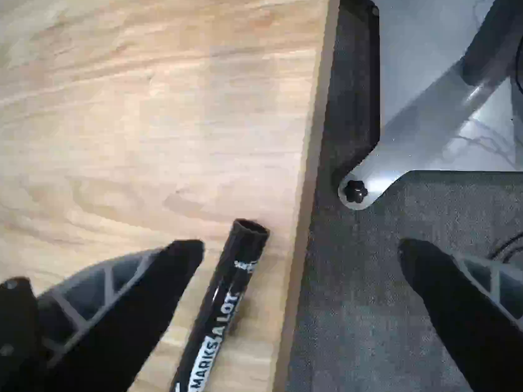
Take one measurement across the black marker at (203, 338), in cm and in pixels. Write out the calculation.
True span ≈ 1.7 cm
Edge pixels: (190, 333), (221, 346)
Span in the image = √((221 − 190)² + (346 − 333)²) = 34 px
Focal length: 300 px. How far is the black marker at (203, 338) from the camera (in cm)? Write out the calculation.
Distance = focal length × true span ÷ span in the image = 300 × 1.7 ÷ 34 = 15.0 cm
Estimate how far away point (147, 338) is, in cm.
7.8
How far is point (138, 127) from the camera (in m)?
0.188
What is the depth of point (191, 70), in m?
0.184
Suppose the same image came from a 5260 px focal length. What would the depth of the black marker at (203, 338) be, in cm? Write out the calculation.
Distance = focal length × true span ÷ span in the image = 5260 × 1.7 ÷ 34 = 263.0 cm
